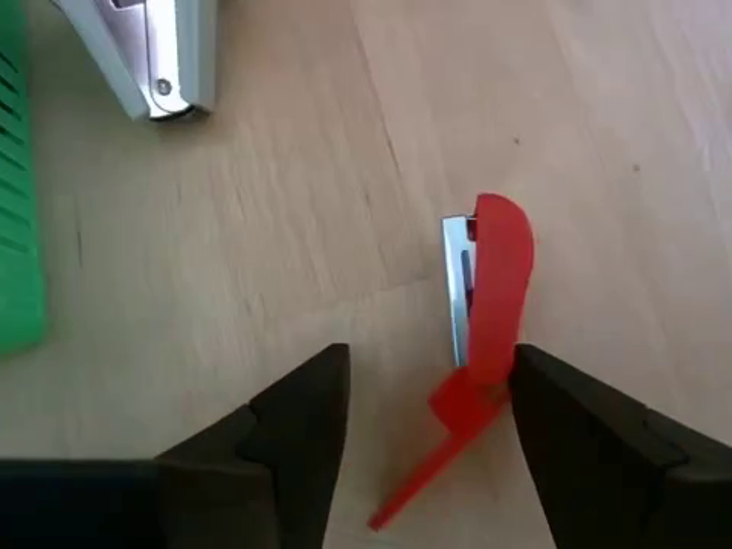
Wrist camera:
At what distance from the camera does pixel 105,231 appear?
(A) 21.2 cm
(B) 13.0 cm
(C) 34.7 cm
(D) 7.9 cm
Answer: (B)
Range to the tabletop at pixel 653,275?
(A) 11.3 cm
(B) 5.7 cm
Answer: (A)
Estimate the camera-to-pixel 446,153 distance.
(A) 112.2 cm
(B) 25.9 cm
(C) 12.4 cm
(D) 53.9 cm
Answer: (C)
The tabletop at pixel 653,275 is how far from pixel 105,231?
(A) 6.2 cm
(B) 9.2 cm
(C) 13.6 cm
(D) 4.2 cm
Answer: (C)
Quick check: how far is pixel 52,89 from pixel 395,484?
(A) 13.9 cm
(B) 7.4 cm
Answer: (A)
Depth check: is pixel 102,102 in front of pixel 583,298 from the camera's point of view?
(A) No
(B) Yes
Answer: (A)
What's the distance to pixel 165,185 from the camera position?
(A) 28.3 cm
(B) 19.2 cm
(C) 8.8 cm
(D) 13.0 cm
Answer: (D)
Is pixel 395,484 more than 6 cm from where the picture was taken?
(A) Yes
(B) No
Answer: (A)
